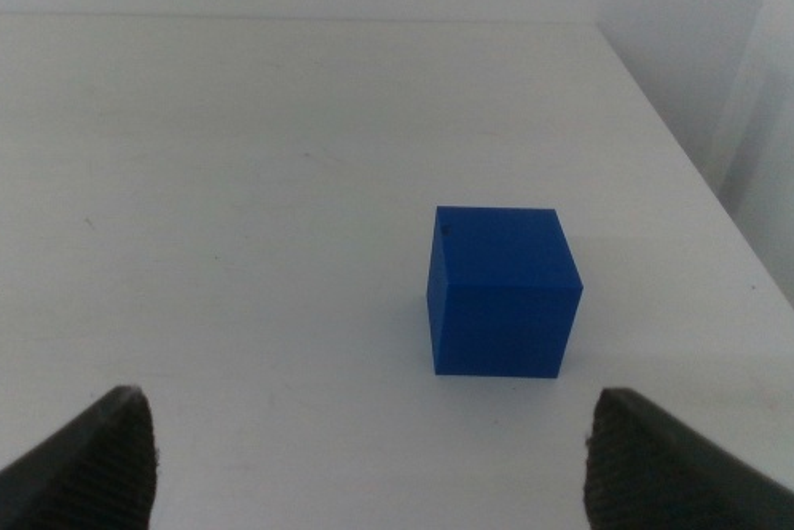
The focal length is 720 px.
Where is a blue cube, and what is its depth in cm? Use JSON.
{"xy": [504, 289], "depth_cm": 27.2}
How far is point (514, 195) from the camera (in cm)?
41.3
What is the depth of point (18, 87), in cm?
49.7
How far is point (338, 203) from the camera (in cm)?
40.1
